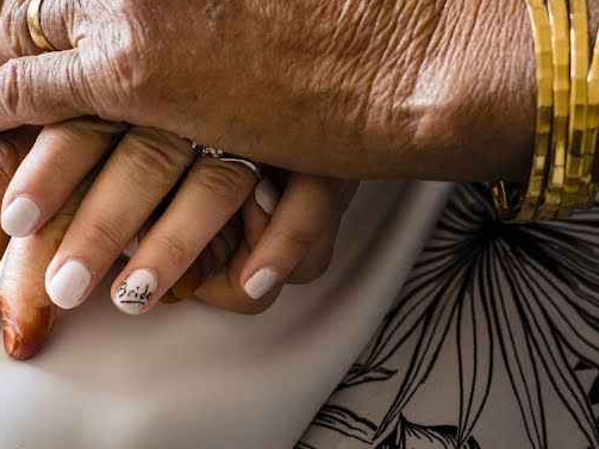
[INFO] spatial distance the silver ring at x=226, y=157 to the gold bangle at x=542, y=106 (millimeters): 88
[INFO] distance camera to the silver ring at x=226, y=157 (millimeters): 364
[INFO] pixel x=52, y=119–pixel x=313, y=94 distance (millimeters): 73
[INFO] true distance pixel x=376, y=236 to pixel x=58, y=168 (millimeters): 96
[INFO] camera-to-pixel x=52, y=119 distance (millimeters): 363
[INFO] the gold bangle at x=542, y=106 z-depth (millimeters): 322
